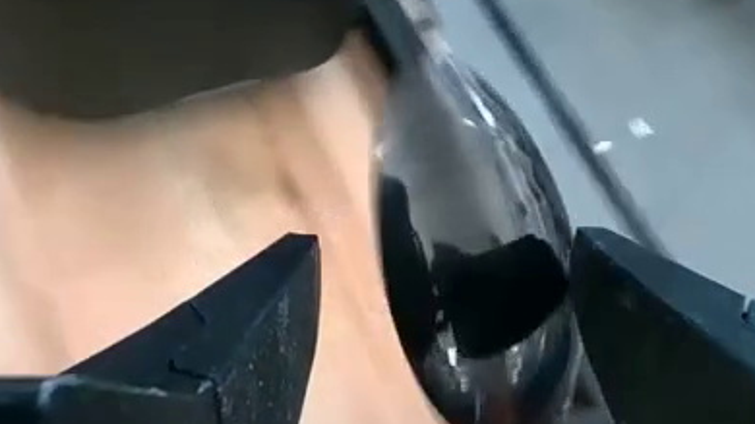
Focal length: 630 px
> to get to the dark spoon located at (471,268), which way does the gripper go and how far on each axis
Right: 3 millimeters, down: 1 millimeter and back: 5 millimeters
